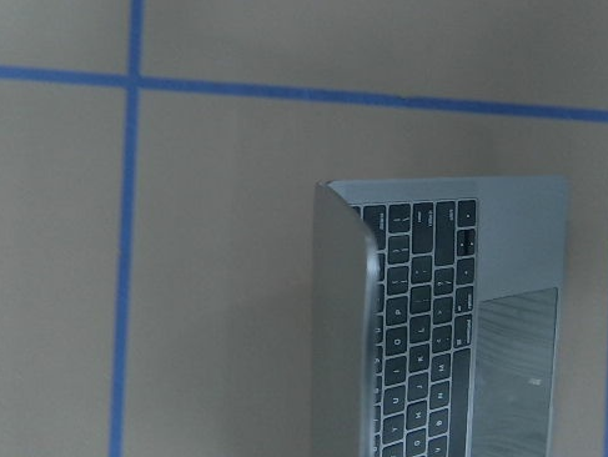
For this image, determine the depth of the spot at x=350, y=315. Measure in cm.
21.9 centimeters.

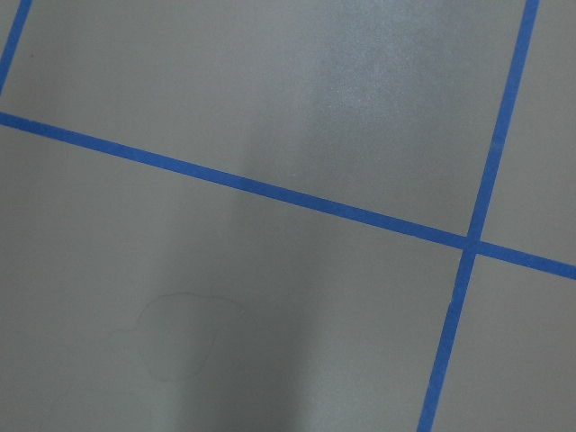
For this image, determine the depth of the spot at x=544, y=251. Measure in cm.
31.4 centimeters.

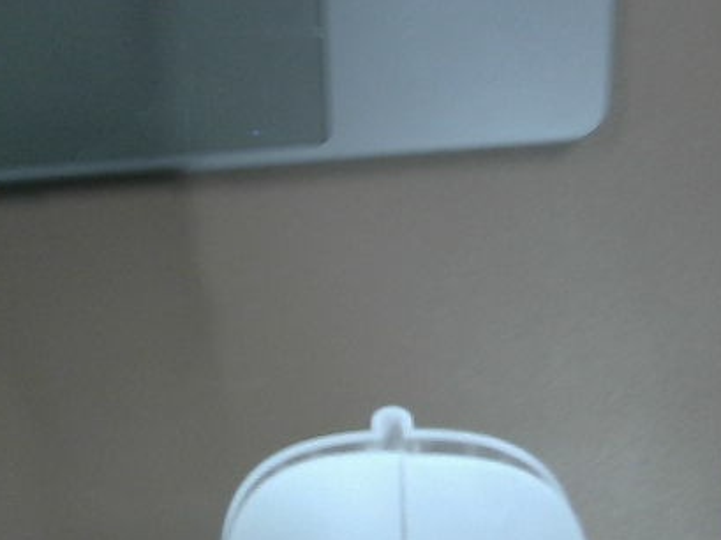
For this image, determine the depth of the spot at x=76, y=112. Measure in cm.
22.1 centimeters.

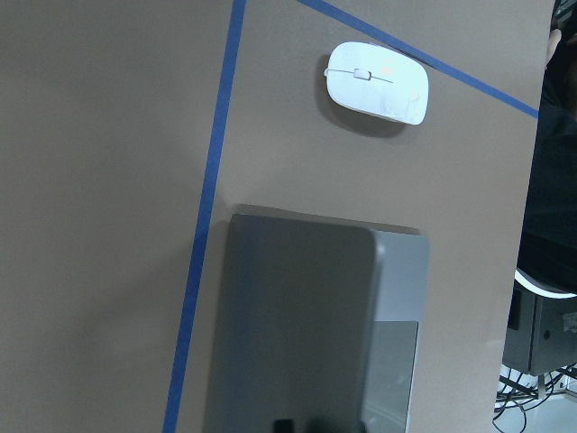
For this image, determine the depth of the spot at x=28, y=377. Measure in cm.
26.3 centimeters.

